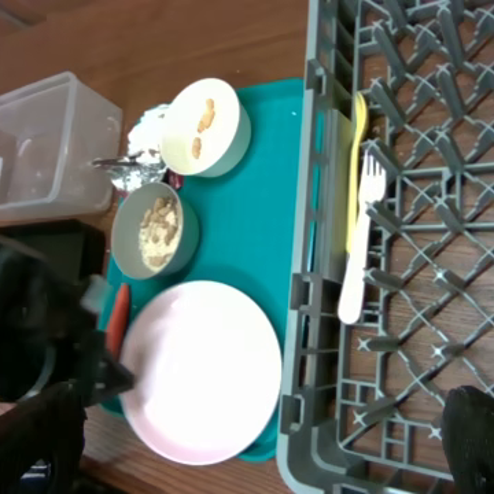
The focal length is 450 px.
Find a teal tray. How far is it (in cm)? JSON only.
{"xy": [249, 198], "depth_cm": 52.0}
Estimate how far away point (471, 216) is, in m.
0.377
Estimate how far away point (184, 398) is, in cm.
49.4
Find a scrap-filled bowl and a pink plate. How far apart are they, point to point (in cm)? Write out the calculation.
Scrap-filled bowl: at (154, 232), depth: about 57.4 cm
Pink plate: at (201, 356), depth: about 50.5 cm
Gap in the image plane: about 15.8 cm
Depth gap = 57.4 - 50.5 = 6.9 cm
Straight-line distance = sqrt(gap in the image plane^2 + depth gap^2) = sqrt(15.8^2 + 6.9^2) = 17.2 cm
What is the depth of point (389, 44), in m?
0.389
